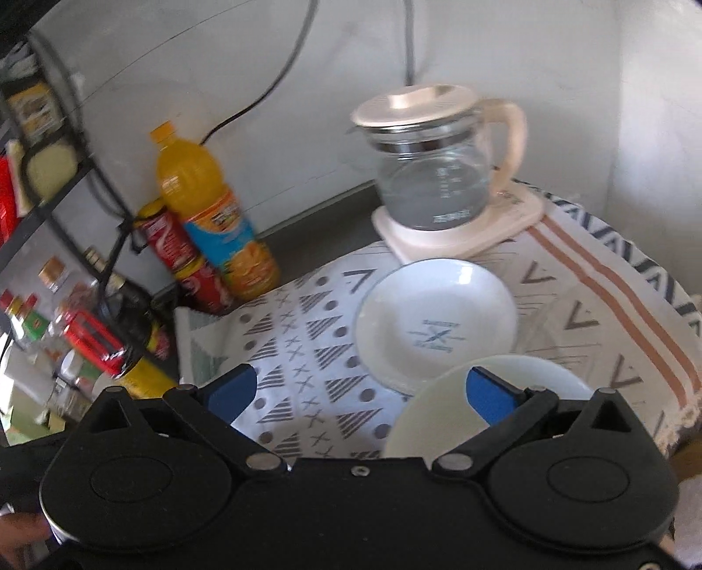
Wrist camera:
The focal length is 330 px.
Depth to the spot at pixel (517, 244), please.
A: 60.5 centimeters B: 40.1 centimeters
Answer: B: 40.1 centimeters
Compare the depth of the cream bowl located at (437, 414) and the patterned cloth located at (316, 351); which is closer to the camera?
A: the patterned cloth B: the cream bowl
Answer: B: the cream bowl
I want the one farther from the camera, the spot at pixel (523, 116) or the spot at pixel (582, 201).
A: the spot at pixel (582, 201) B: the spot at pixel (523, 116)
Answer: A: the spot at pixel (582, 201)
How far away does the spot at pixel (271, 83) sit from the point where this was shot?
A: 36.5 centimeters B: 19.1 centimeters
Answer: A: 36.5 centimeters
Would you say the blue logo located at (434, 326) lies more than 18 centimeters from where the camera is?
A: Yes B: No
Answer: A: Yes
Estimate the camera's range to the spot at pixel (185, 173).
A: 21.8 centimeters B: 14.6 centimeters C: 32.7 centimeters
Answer: C: 32.7 centimeters
Is the spot at pixel (344, 318) less than 80 centimeters from the camera?
A: Yes B: No
Answer: A: Yes
